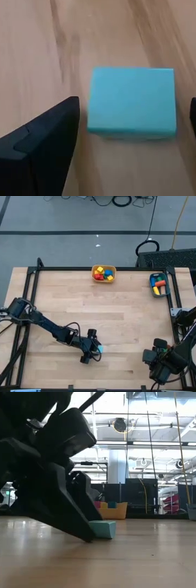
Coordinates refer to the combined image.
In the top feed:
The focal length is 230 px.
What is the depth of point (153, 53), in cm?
12.6
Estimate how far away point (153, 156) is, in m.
0.103
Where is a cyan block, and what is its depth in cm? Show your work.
Pixel: (132, 103)
Endpoints: (88, 103), (175, 105)
Span in the image = sqrt((175 - 88)^2 + (105 - 103)^2) = 87 px
Actual span: about 3.6 cm
Depth = focal length * actual span / span in the image = 230 * 3.6 / 87 = 9.5 cm
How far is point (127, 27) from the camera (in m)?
0.134
